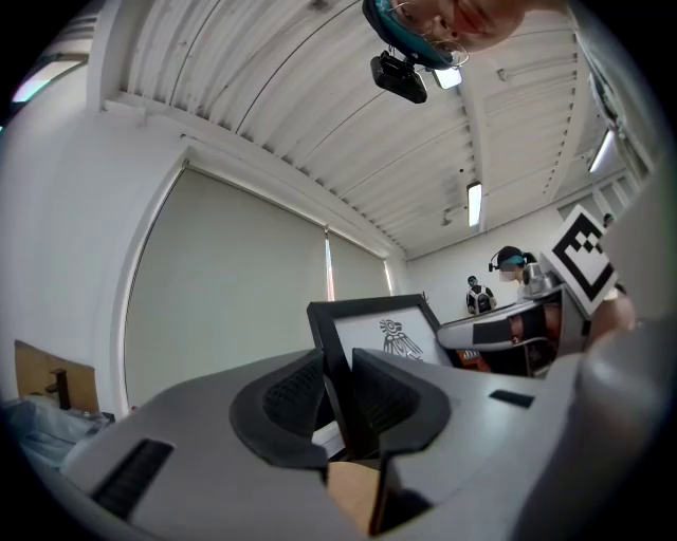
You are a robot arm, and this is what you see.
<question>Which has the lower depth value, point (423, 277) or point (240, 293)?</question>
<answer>Point (240, 293).</answer>
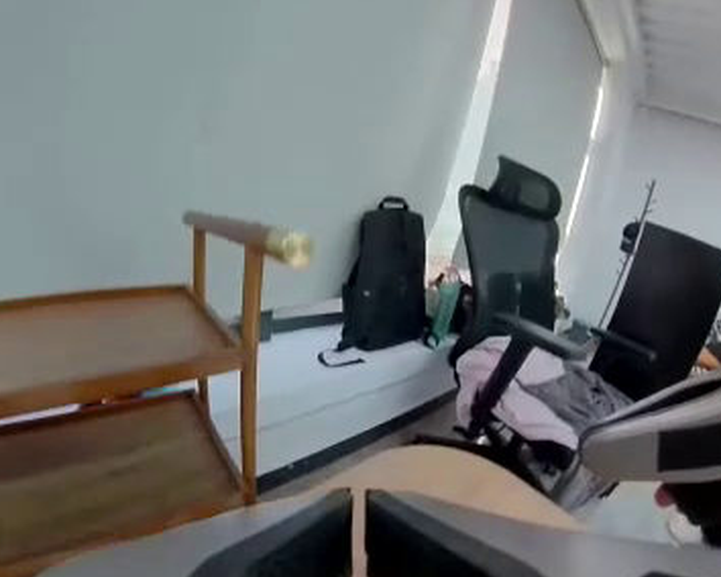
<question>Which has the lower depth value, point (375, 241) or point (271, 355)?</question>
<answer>Point (271, 355).</answer>
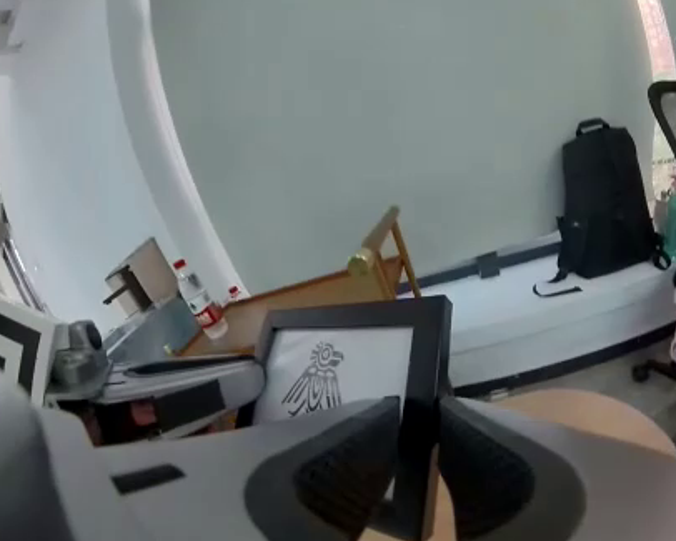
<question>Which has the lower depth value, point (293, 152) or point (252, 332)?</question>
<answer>Point (252, 332).</answer>
